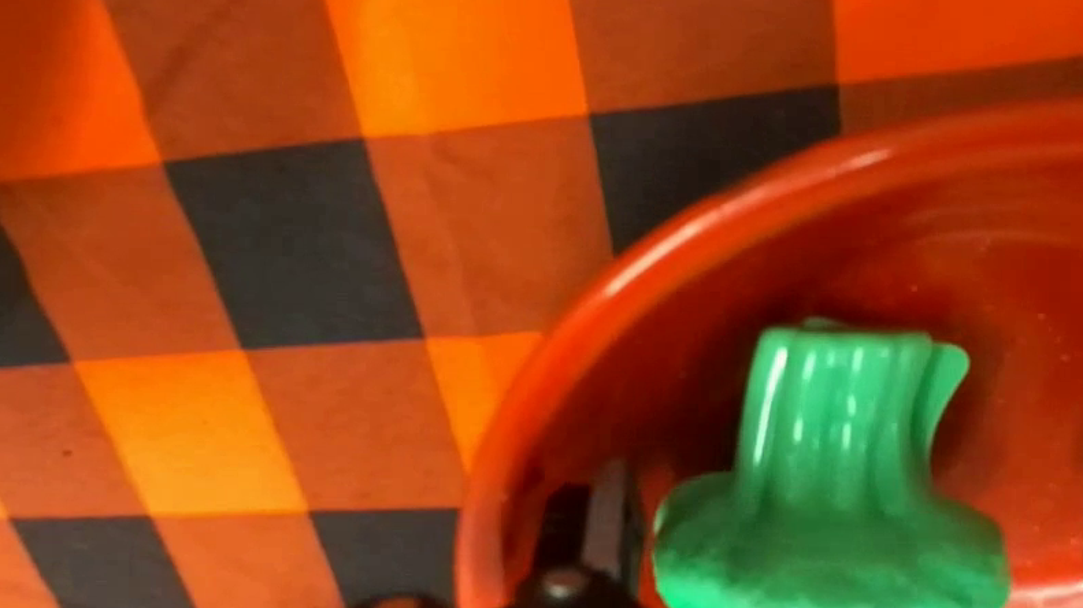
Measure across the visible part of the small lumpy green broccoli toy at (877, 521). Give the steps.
True size ≈ 4.6 cm
Endpoints: (739, 439), (1005, 597)
Apparent size = √((1005 − 739)² + (597 − 439)²) = 309 px
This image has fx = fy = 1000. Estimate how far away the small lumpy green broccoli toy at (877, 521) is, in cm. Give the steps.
Distance = focal length × true size ÷ apparent size = 1000 × 4.6 ÷ 309 = 14.9 cm
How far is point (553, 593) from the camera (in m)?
0.117
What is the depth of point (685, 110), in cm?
16.1
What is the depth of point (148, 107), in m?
0.177
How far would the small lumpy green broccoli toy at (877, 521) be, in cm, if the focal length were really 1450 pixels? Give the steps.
Distance = focal length × true size ÷ apparent size = 1450 × 4.6 ÷ 309 = 21.6 cm
